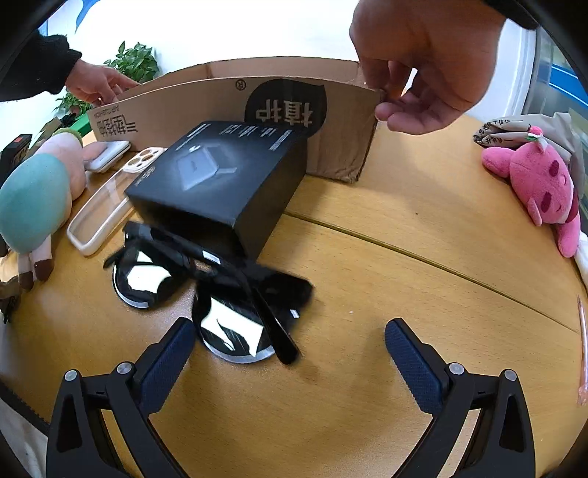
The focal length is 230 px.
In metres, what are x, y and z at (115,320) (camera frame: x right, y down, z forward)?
(-0.114, 0.043, 0.109)

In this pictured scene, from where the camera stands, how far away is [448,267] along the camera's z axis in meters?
0.13

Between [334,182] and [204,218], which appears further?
[334,182]

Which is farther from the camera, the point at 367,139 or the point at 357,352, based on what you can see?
the point at 367,139

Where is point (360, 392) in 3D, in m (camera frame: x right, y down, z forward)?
(0.034, 0.068, 0.092)

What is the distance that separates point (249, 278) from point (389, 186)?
5.89 inches

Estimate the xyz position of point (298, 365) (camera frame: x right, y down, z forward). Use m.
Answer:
(0.004, 0.055, 0.102)

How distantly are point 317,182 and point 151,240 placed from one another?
5.44 inches

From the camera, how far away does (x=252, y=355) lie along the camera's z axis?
103mm

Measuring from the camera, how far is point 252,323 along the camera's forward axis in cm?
11.3

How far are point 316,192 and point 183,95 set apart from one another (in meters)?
0.15

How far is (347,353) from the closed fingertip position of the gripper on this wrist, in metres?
0.04

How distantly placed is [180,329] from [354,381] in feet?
0.29

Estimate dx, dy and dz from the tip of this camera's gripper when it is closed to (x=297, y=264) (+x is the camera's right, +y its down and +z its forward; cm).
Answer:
(0.3, -3.0, 0.7)

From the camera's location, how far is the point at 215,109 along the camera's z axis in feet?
0.51

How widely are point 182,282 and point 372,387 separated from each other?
12.3 cm

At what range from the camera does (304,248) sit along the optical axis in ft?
0.47

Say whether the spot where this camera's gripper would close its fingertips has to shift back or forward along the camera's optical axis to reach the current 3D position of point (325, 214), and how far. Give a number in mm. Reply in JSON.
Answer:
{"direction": "forward", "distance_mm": 33}

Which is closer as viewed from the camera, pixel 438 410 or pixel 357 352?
pixel 438 410

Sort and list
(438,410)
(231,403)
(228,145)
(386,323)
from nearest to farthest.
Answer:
(438,410) → (231,403) → (386,323) → (228,145)

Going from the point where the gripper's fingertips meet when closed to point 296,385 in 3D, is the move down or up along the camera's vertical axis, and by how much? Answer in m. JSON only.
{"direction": "down", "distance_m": 0.027}

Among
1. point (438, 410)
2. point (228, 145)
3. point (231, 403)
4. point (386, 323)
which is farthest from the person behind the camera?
point (228, 145)

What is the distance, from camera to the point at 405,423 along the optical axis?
7.9 centimetres

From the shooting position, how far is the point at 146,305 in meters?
0.12

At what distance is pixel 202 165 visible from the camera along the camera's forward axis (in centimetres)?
12.6

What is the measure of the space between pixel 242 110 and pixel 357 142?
94 millimetres

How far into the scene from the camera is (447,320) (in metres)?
0.11
